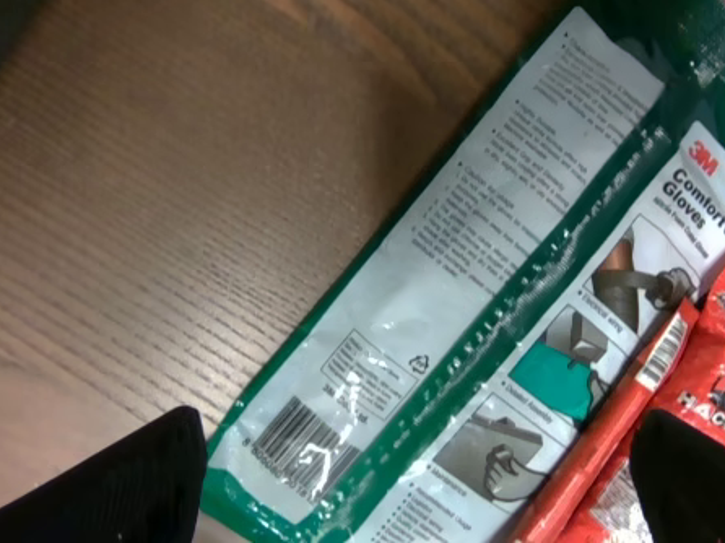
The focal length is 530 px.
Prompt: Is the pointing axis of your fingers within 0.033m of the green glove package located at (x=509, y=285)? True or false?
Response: false

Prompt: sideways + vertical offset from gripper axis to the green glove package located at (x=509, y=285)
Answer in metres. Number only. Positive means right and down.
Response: [0.04, 0.03]

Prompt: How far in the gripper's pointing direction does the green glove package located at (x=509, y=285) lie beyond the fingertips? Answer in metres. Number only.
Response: 0.12

